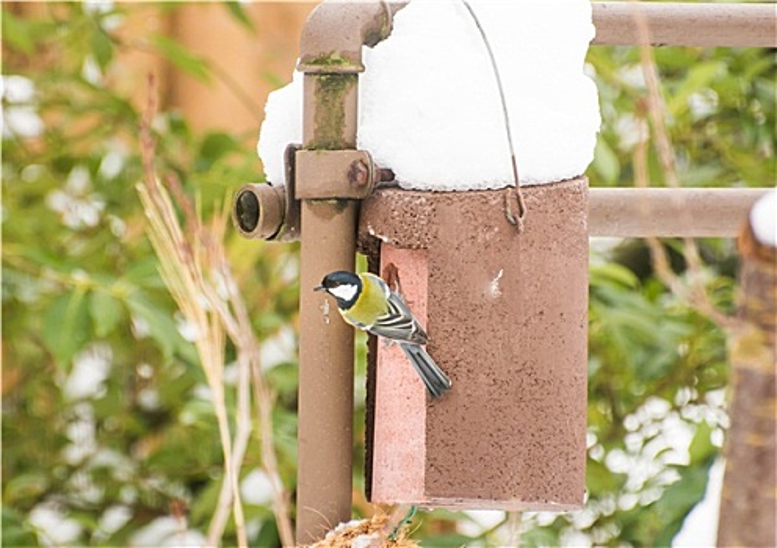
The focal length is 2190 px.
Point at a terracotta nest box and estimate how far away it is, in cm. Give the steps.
Location: (483, 348)
Edges: (480, 508), (486, 191)
Size in pixels = √((486 − 480)² + (508 − 191)²) = 317 px
Actual size ≈ 24.5 cm
Depth = focal length × actual size ÷ size in pixels = 2190 × 24.5 ÷ 317 = 169.3 cm
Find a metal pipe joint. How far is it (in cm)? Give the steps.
Location: (315, 185)
Edges: (234, 223), (372, 158)
Size in pixels = √((372 − 234)² + (223 − 158)²) = 153 px
Actual size ≈ 11.7 cm
Depth = focal length × actual size ÷ size in pixels = 2190 × 11.7 ÷ 153 = 167.5 cm
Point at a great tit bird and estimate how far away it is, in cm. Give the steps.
Location: (384, 320)
Edges: (331, 273), (450, 385)
Size in pixels = √((450 − 331)² + (385 − 273)²) = 163 px
Actual size ≈ 12.1 cm
Depth = focal length × actual size ÷ size in pixels = 2190 × 12.1 ÷ 163 = 162.6 cm
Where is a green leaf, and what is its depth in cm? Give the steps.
Location: (66, 326)
Edges: (60, 364), (75, 290)
Size in pixels = √((75 − 60)² + (364 − 290)²) = 76 px
Actual size ≈ 8.5 cm
Depth = focal length × actual size ÷ size in pixels = 2190 × 8.5 ÷ 76 = 244.9 cm
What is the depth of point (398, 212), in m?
1.68
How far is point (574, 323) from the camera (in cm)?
173.3
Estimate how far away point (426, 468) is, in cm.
168.6
